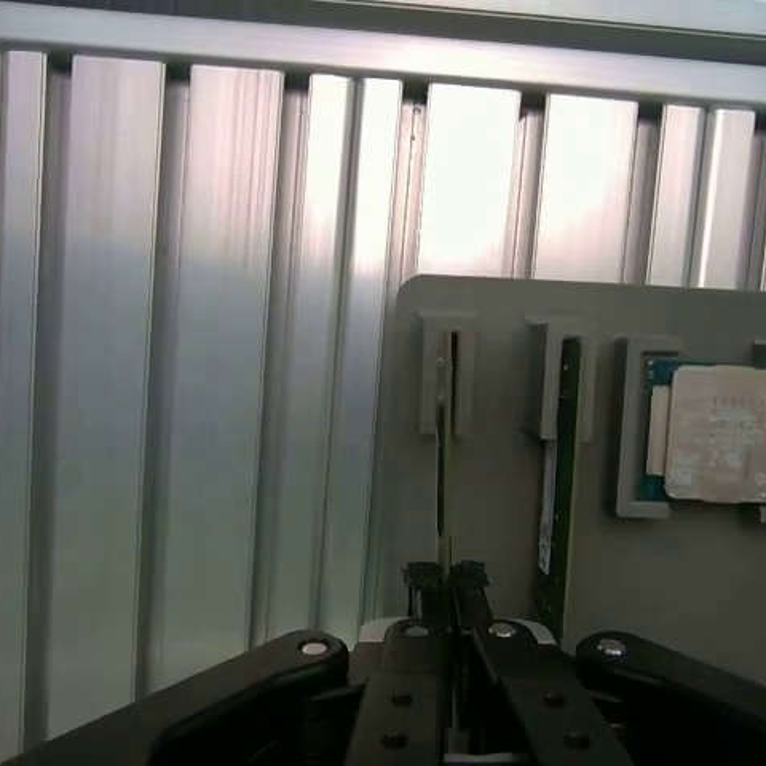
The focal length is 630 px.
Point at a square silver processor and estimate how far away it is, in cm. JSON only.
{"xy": [723, 439], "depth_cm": 19.8}
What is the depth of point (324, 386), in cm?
21.7
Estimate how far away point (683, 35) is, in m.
0.209
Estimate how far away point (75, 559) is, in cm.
21.9
